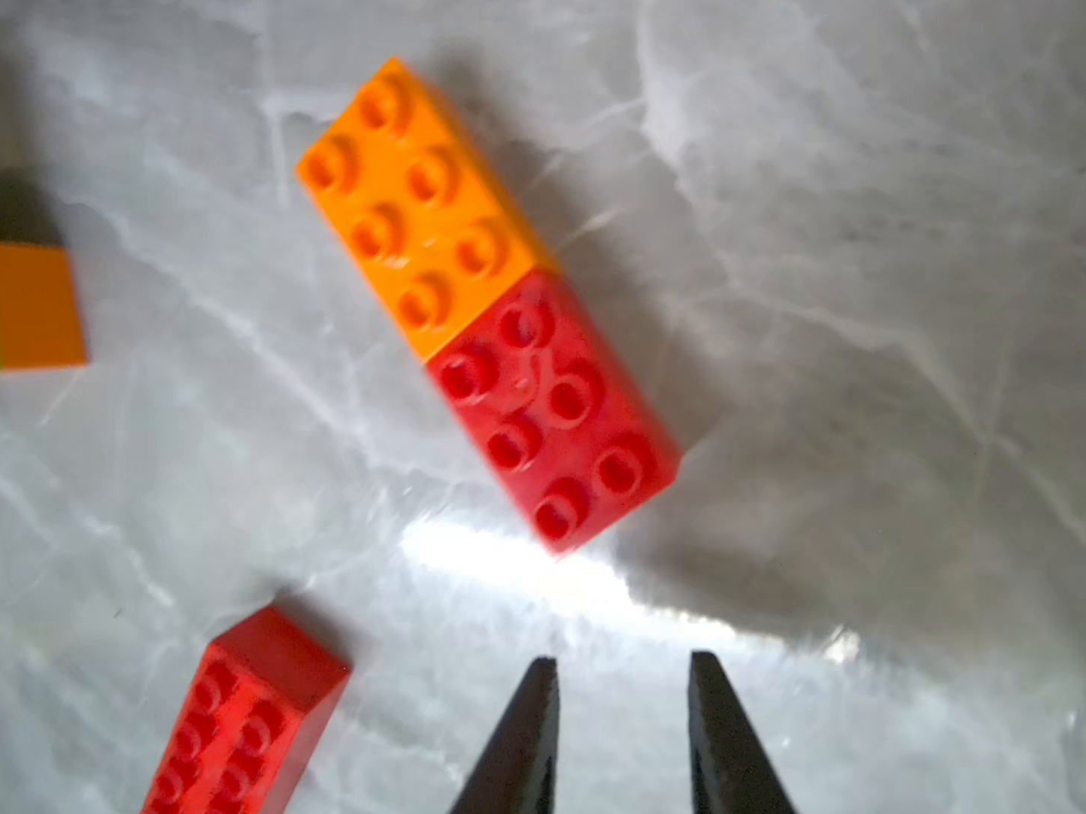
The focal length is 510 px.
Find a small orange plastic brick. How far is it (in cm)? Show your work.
Location: (419, 207)
Endpoints: (350, 107), (487, 308)
Apparent span = sqrt((487 - 350)^2 + (308 - 107)^2) = 243 px
Actual span: about 4.6 cm
Distance from the camera = focal length * actual span / apparent span = 510 * 4.6 / 243 = 9.7 cm
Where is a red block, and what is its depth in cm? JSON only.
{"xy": [268, 684], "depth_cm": 13.2}
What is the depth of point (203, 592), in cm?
15.5
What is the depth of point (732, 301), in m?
0.110
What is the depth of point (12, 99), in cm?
14.5
